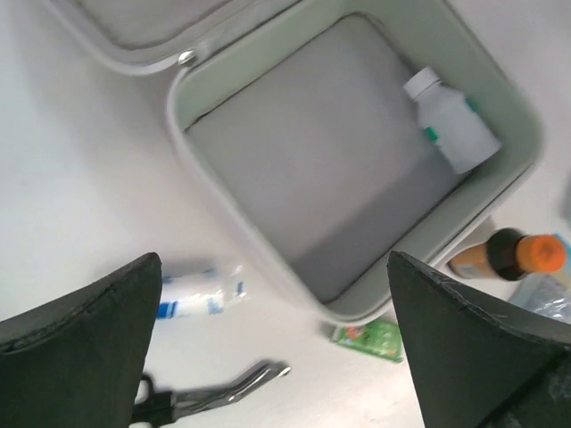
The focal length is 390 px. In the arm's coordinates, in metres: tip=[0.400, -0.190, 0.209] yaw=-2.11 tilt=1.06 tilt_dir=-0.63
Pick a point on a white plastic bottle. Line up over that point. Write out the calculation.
White plastic bottle: at (449, 120)
Where the gripper would land: (242, 274)
Offset right in the image ≈ 0.179 m
Offset up in the image ≈ 0.134 m
Image right, in the arm's axes = (cos(yaw), sin(yaw)) = (cos(-2.11), sin(-2.11)) = (-0.513, -0.858)
Image up, in the arm's axes = (-sin(yaw), cos(yaw)) = (0.858, -0.513)
Move = offset right × image right + offset up × image up = 0.179 × (-0.513, -0.858) + 0.134 × (0.858, -0.513) = (0.023, -0.222) m
Target = tip + move = (0.400, -0.190) + (0.023, -0.222) = (0.423, -0.412) m
Length of the move = √(0.023² + (-0.222)²) = 0.223 m
Lined up already (within 0.02 m)? 0.223 ≥ 0.02, so no
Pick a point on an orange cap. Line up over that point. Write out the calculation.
Orange cap: at (541, 251)
Where the gripper would land: (242, 274)
Offset right in the image ≈ 0.213 m
Offset up in the image ≈ 0.013 m
Image right, in the arm's axes = (cos(yaw), sin(yaw)) = (cos(-2.11), sin(-2.11)) = (-0.513, -0.858)
Image up, in the arm's axes = (-sin(yaw), cos(yaw)) = (0.858, -0.513)
Move = offset right × image right + offset up × image up = 0.213 × (-0.513, -0.858) + 0.013 × (0.858, -0.513) = (-0.098, -0.189) m
Target = tip + move = (0.400, -0.190) + (-0.098, -0.189) = (0.302, -0.379) m
Length of the move = √((-0.098)² + (-0.189)²) = 0.213 m
Lined up already (within 0.02 m)? 0.213 ≥ 0.02, so no
